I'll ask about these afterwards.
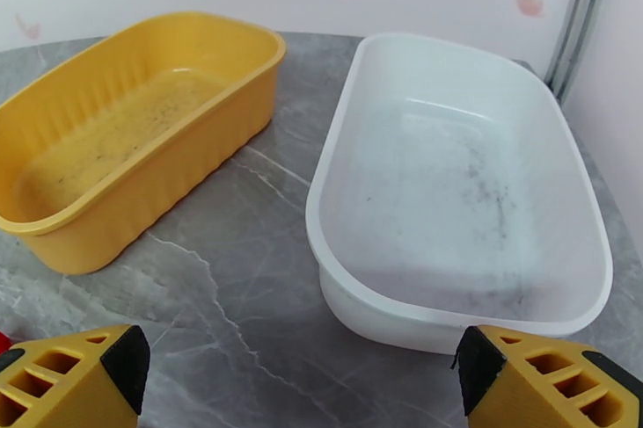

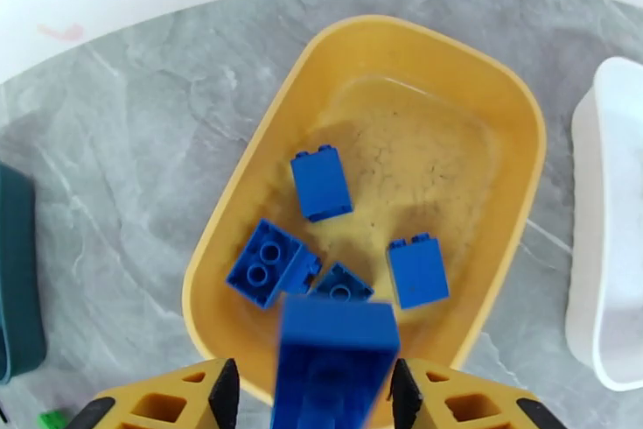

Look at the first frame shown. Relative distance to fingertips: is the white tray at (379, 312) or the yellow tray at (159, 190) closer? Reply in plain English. My pick is the white tray.
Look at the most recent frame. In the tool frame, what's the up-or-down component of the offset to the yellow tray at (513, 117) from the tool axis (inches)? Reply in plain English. Jog 1.2 inches up.
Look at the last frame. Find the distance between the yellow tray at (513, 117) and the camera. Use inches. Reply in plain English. It's about 8.5 inches away.
